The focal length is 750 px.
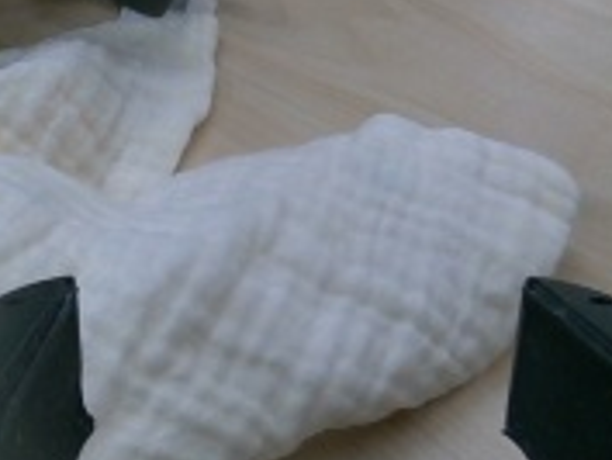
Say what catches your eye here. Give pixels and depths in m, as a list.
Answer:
- cloth (191, 268): 0.142 m

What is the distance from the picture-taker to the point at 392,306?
15.3cm

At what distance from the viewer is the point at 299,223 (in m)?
0.154

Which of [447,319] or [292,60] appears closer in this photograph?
[447,319]

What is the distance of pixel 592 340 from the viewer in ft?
0.280

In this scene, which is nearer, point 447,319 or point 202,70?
point 447,319

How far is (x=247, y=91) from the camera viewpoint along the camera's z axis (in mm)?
239

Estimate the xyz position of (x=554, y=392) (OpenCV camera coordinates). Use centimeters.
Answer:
(2.9, 1.9, 9.1)

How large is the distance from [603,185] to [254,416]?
0.104 metres

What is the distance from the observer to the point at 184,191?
16.9 cm

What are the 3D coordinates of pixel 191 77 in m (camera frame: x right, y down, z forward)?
(-0.037, -0.048, 0.242)

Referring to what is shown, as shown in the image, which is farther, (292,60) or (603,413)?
(292,60)

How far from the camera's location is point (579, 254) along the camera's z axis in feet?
0.579

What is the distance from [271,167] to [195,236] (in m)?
0.029

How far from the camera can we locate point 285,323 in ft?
0.480

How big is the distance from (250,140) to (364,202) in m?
0.072

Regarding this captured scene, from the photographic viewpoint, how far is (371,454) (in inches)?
5.97

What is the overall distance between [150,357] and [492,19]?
16.0 cm
